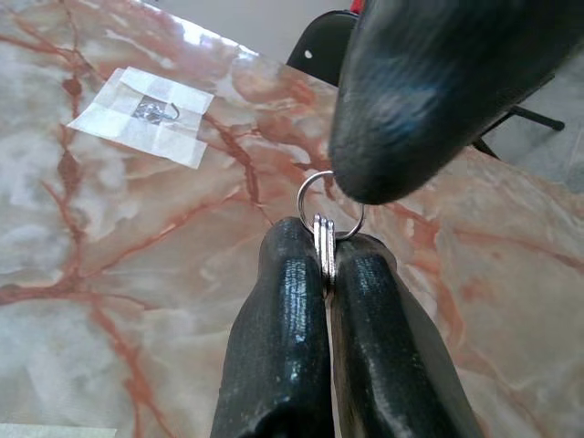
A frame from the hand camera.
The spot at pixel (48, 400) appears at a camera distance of 20.2 centimeters.
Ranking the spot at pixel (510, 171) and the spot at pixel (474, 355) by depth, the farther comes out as the spot at pixel (510, 171).
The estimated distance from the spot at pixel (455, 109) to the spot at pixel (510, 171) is 53.6 centimeters.
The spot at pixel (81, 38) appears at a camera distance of 35.9 centimeters.
